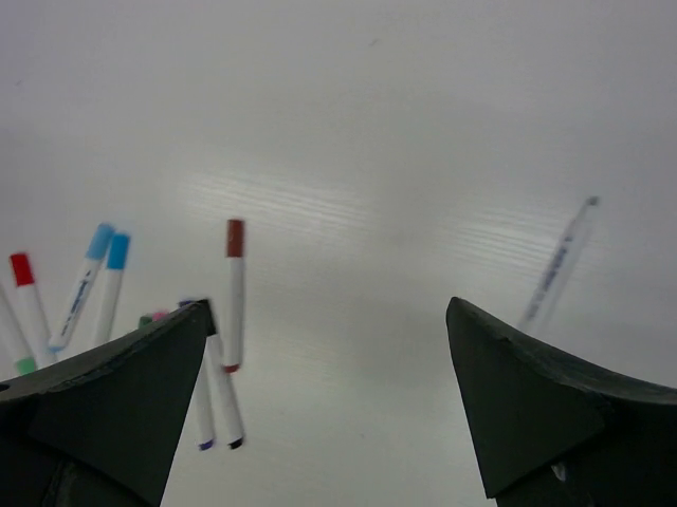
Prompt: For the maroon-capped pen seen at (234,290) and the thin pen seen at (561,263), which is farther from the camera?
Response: The maroon-capped pen.

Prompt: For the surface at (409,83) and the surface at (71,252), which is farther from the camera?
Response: The surface at (71,252).

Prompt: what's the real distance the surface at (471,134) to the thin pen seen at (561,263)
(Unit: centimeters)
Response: About 11.1 centimetres.

